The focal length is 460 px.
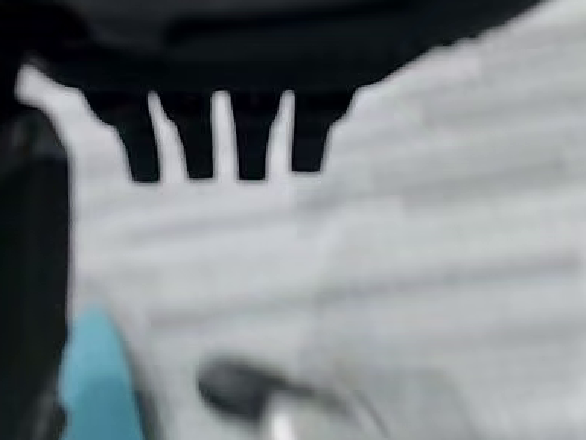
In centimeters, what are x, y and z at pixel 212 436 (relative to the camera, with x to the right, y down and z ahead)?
(-10.2, 26.8, 58.4)

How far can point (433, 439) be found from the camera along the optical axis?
1.916ft

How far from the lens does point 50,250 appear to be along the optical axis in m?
0.080

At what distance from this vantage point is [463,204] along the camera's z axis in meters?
0.631

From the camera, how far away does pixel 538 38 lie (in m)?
0.674

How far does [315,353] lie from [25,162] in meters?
0.566

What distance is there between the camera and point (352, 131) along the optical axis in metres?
0.661

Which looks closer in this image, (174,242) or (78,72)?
(78,72)

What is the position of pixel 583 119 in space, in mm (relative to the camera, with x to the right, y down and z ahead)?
(385, -136, 646)

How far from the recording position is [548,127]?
0.646 m

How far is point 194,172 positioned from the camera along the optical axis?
140mm

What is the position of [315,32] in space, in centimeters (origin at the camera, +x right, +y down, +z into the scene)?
(0.3, -2.5, 6.0)

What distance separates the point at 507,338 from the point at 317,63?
61.5 cm

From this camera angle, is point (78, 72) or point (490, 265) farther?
point (490, 265)

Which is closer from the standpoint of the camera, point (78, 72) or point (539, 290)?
point (78, 72)

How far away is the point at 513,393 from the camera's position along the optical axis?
23.32 inches

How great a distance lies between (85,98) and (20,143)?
25mm

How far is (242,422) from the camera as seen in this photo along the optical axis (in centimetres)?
58.3

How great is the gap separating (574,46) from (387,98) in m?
0.264

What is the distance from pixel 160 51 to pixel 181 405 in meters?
0.607
